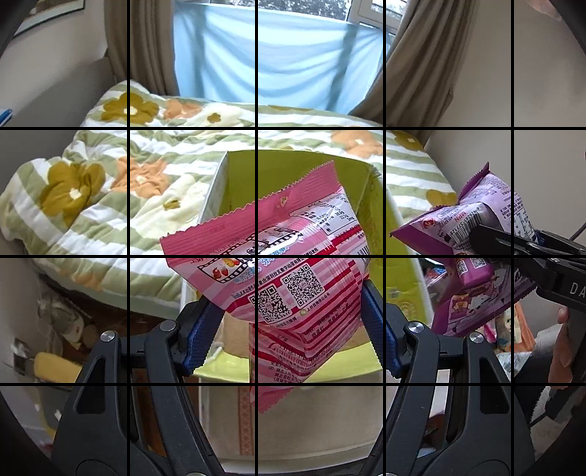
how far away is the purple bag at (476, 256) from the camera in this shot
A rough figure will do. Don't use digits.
Twelve centimetres
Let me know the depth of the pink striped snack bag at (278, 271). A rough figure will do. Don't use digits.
Nine centimetres
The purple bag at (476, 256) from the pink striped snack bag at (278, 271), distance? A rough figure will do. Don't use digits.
Fourteen centimetres
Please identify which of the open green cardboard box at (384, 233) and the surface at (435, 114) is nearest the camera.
The open green cardboard box at (384, 233)
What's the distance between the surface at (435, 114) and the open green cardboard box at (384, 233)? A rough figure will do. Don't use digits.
One hundred forty-three centimetres
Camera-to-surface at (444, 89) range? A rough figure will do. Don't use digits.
One hundred six centimetres
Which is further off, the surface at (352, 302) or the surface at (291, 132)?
The surface at (291, 132)
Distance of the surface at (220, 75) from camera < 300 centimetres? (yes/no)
Yes
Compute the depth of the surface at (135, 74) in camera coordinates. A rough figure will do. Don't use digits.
Ninety-two centimetres
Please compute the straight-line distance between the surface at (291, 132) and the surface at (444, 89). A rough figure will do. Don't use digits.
One hundred thirteen centimetres
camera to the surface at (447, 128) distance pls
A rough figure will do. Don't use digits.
One hundred fifteen centimetres
